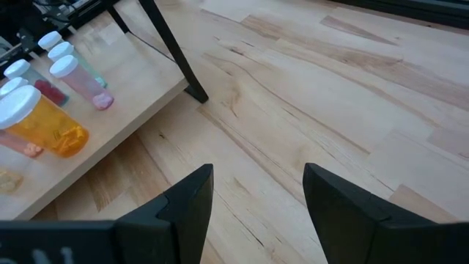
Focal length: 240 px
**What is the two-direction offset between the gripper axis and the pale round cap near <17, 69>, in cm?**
left 25.8 cm; up 2.9 cm

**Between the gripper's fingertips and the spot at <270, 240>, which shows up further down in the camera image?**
the spot at <270, 240>

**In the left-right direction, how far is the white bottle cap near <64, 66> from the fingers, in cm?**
left 18.1 cm

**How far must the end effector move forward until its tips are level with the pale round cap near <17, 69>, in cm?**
roughly 18.0 cm

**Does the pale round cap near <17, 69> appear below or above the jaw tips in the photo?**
above

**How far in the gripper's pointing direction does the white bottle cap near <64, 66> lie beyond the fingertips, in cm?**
roughly 14.8 cm

